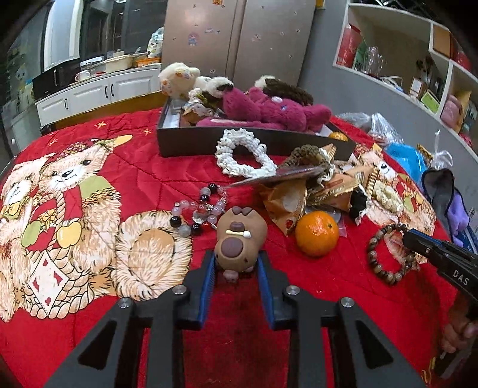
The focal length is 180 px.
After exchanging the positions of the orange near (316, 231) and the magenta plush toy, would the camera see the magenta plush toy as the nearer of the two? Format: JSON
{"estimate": "yes"}
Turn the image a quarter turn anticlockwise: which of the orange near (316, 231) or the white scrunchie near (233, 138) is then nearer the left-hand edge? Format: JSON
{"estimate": "the white scrunchie"}
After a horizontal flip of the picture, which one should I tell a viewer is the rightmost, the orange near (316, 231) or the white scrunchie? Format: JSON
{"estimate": "the white scrunchie"}
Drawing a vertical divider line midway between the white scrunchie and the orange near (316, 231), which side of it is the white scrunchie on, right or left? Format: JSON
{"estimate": "left"}
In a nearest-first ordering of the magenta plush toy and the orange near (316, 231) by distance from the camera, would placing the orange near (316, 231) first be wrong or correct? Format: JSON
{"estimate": "correct"}
